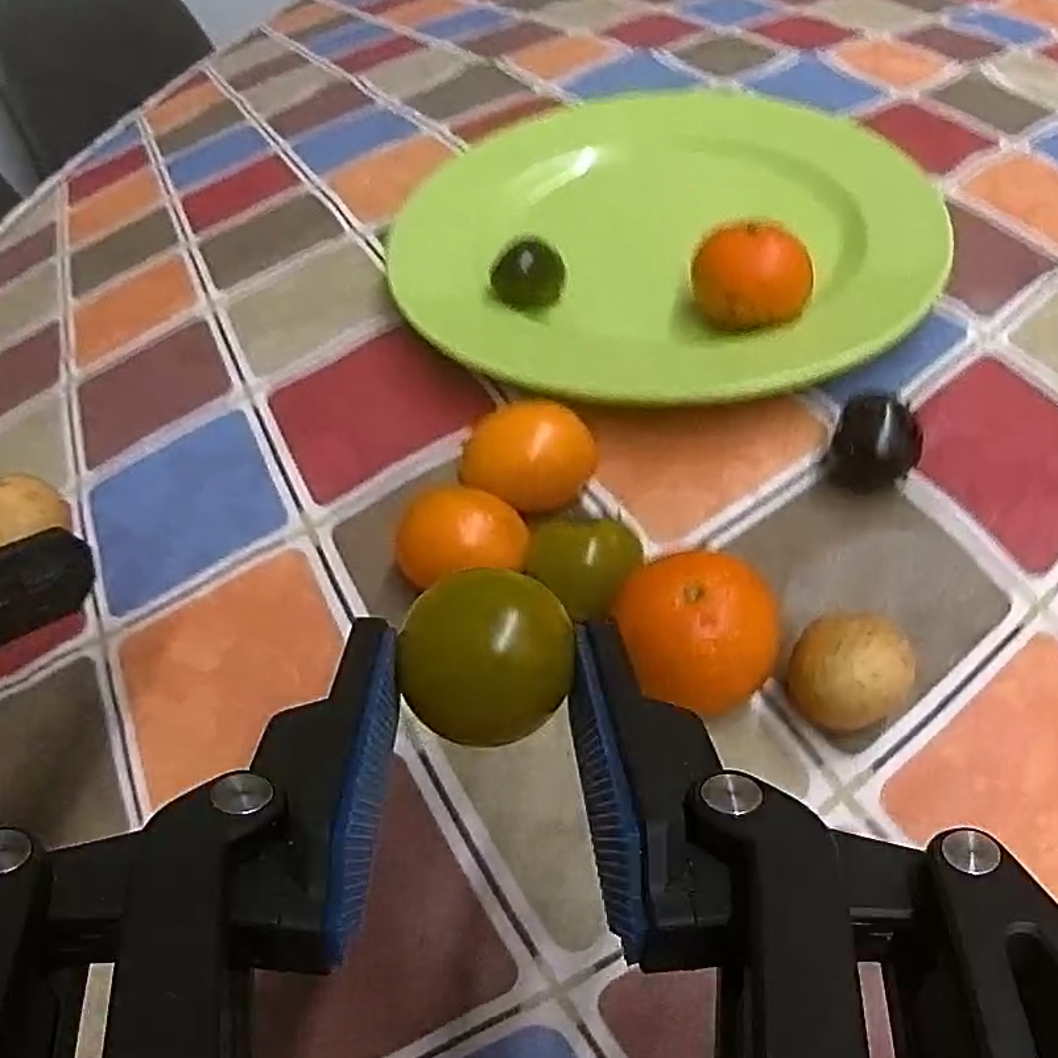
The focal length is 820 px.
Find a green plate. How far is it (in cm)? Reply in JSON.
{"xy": [620, 181], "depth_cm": 34.7}
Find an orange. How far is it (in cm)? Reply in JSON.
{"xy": [694, 616], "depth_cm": 16.2}
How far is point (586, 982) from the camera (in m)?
0.14
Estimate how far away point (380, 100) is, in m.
0.50
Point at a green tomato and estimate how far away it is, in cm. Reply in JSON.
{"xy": [488, 640], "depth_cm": 11.2}
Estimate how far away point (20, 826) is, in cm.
18.2
